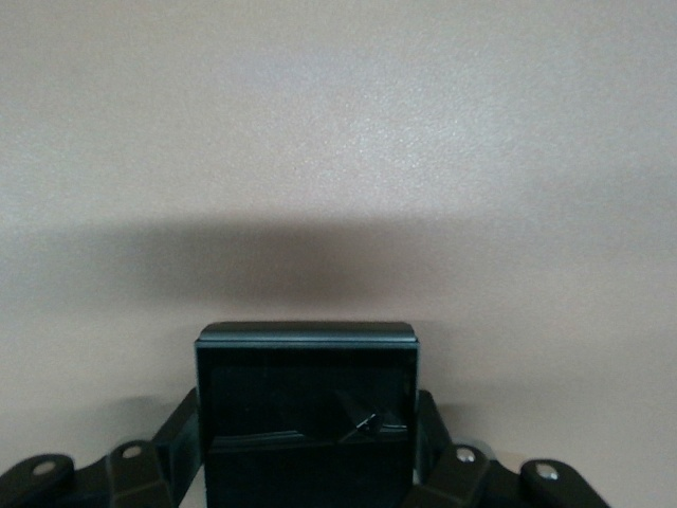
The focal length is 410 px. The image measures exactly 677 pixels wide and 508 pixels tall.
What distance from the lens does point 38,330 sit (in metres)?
0.145

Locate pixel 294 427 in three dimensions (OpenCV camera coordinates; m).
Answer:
(-0.015, 0.057, 0.135)

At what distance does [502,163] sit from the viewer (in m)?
0.139

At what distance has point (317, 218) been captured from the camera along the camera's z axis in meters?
0.141

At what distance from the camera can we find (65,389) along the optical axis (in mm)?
148

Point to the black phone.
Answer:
[307, 414]

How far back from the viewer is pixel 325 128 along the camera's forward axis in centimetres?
13.8

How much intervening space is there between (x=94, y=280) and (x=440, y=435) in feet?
0.415

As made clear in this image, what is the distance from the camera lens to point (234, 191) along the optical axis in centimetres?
14.0

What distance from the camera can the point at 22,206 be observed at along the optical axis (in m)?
0.140

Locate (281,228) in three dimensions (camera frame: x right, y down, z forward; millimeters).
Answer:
(-20, -10, 142)

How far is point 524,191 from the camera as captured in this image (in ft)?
0.461

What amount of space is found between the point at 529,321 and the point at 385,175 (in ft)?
0.241

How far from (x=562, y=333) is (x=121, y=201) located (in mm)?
163

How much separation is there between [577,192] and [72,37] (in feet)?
0.581
